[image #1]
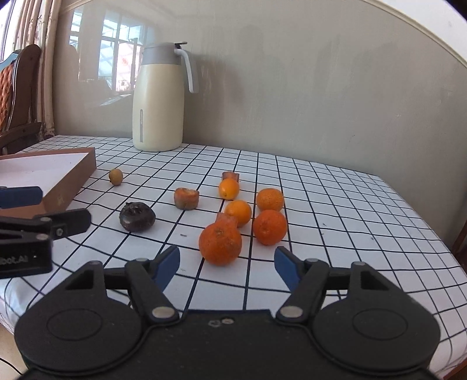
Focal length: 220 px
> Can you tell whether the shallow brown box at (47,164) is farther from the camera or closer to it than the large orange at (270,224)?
farther
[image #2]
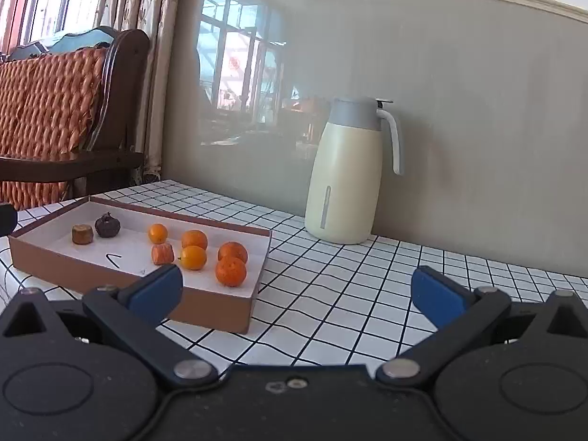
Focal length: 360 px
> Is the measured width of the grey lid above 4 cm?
yes
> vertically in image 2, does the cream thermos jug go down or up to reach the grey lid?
up
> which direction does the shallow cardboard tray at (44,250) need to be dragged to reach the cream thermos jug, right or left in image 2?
right
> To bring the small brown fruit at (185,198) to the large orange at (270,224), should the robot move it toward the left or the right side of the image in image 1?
right
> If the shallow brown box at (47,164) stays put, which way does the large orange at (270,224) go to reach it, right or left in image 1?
left
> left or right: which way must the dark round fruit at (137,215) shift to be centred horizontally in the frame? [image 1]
right
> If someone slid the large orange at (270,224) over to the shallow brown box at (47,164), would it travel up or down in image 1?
up
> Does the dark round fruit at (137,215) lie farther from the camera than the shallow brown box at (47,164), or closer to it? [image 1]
closer
